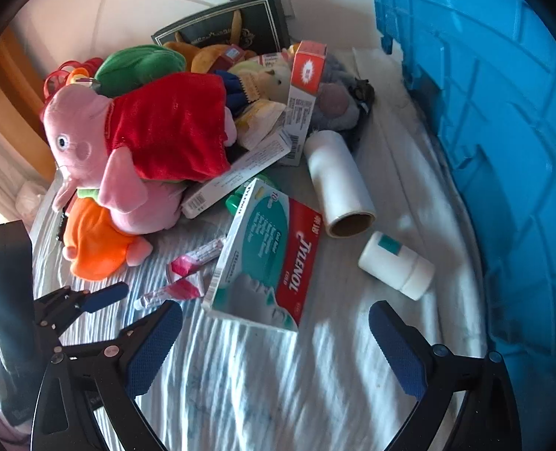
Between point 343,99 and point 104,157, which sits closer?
point 104,157

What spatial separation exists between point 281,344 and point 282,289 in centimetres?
4.7

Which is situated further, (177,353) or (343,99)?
(343,99)

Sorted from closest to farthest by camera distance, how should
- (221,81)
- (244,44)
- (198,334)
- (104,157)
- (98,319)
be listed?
(104,157), (221,81), (198,334), (98,319), (244,44)

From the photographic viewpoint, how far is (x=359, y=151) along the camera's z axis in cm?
23.4

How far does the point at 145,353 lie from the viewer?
65 millimetres

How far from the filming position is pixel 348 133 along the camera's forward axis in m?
0.23

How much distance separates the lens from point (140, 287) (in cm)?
21.6

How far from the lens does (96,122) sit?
12.3 cm

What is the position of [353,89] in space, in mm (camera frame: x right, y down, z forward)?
(98, -177, 244)

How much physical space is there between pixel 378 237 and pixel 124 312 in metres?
0.28

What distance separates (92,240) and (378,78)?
0.48 m

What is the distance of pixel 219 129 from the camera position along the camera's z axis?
145 mm

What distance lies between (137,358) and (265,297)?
0.358 feet

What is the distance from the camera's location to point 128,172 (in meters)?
0.14

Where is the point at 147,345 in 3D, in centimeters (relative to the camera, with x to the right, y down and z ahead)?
(-5.1, 4.6, 6.8)

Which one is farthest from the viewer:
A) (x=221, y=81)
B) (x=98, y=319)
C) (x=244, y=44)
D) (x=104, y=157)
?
(x=244, y=44)

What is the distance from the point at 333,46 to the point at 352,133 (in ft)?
1.26

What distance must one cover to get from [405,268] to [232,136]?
0.17 meters

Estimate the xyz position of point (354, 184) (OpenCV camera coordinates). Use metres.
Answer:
(0.065, -0.035, 0.181)

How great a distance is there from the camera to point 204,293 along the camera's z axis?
0.20 metres

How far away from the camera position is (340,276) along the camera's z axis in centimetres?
18.0

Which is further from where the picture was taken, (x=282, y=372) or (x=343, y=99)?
(x=343, y=99)
